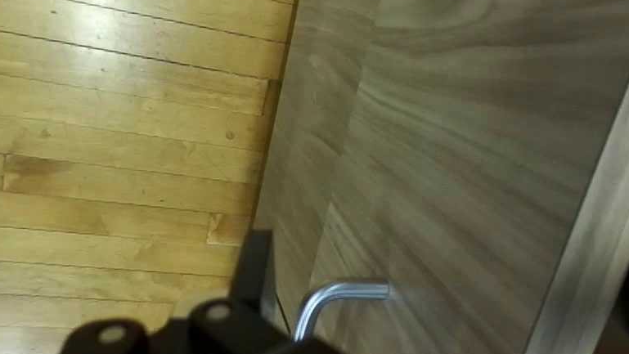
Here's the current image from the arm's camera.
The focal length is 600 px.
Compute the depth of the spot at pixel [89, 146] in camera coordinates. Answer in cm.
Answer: 95 cm.
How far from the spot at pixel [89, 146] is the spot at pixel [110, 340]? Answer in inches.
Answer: 36 in.
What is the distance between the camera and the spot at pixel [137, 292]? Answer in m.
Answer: 1.06 m.
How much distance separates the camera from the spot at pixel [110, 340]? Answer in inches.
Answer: 4 in.
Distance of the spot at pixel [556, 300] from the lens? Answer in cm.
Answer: 14 cm.
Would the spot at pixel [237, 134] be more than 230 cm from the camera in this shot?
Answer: No.
